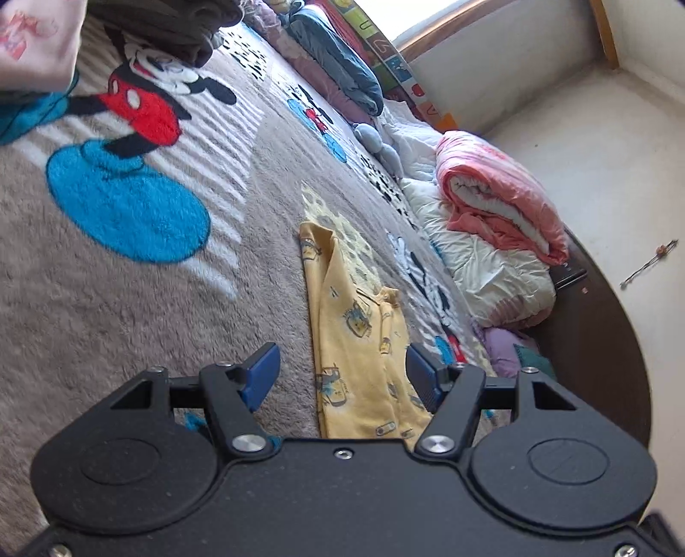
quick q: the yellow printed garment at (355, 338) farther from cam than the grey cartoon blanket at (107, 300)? yes
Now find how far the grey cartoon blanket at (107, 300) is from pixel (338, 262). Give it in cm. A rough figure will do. about 20 cm
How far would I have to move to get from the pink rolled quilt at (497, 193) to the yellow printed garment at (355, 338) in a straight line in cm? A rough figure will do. about 92 cm
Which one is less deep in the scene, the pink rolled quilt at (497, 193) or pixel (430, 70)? the pink rolled quilt at (497, 193)
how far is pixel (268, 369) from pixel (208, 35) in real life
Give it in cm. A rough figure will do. about 41 cm
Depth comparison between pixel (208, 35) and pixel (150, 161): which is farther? pixel (208, 35)
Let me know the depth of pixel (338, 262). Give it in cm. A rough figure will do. about 28 cm
